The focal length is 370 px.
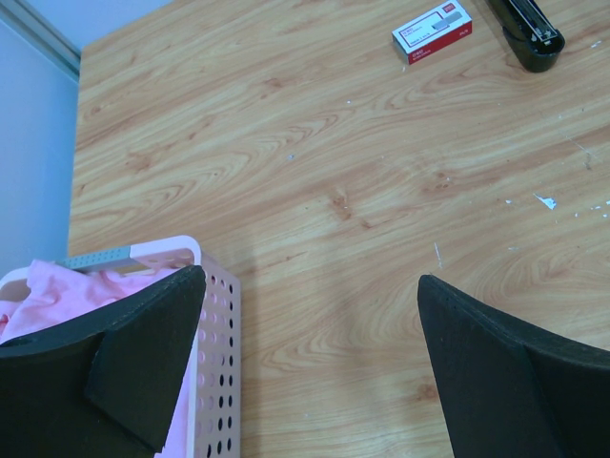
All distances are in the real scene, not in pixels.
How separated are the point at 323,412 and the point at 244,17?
0.48m

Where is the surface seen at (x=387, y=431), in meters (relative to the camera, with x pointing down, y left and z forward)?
(0.145, -0.056, 0.269)

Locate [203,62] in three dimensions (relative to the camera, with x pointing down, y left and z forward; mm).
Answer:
(-220, 139, 480)

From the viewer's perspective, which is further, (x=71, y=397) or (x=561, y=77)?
(x=561, y=77)

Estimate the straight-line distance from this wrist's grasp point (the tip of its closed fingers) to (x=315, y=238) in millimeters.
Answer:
193

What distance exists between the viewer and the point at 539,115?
0.32m

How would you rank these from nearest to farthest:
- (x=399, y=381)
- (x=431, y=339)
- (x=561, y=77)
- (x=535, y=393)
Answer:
(x=535, y=393) < (x=431, y=339) < (x=399, y=381) < (x=561, y=77)

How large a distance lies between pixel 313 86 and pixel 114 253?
26.3cm

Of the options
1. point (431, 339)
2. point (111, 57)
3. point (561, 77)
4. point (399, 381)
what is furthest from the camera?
point (111, 57)

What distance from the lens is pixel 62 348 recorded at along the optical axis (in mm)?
69

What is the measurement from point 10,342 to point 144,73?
1.723 feet

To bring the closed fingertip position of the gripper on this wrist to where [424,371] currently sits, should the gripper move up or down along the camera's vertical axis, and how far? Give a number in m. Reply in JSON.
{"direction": "down", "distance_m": 0.085}

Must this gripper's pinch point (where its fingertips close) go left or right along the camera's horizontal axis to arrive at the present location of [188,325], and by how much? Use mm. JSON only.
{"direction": "left", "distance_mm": 43}

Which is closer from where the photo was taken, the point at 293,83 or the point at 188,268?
the point at 188,268

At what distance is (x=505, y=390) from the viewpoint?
0.08 metres

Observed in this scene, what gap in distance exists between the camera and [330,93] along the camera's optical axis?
15.64 inches

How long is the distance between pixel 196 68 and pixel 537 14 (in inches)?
15.01

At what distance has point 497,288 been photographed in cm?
28.0

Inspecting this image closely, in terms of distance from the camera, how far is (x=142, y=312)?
0.10 metres

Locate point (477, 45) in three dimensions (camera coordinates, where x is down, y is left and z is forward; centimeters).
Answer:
(-18.4, -16.4, 36.2)

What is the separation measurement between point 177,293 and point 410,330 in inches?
8.39

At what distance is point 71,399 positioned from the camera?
7.0cm

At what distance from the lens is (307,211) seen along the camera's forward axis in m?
0.35

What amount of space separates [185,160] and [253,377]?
25.3cm

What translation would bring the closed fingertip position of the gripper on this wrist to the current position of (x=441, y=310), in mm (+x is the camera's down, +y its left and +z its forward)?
(7, -44, -28)

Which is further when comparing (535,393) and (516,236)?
(516,236)

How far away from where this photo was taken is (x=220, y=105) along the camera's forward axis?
0.44 meters
